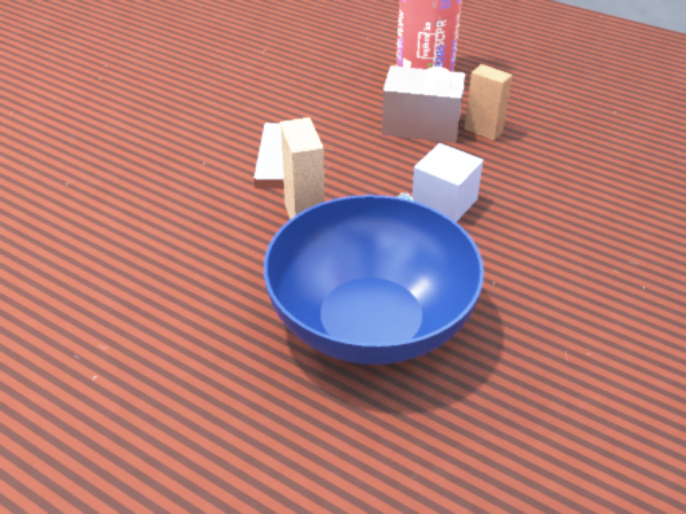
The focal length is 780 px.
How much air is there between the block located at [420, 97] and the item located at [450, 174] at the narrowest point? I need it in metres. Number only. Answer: 0.058
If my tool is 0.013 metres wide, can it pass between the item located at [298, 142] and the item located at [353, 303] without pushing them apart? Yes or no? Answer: yes
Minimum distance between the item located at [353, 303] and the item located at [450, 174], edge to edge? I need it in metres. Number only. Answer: 0.047
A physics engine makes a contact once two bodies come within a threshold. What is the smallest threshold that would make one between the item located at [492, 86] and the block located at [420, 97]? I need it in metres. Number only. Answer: 0.005
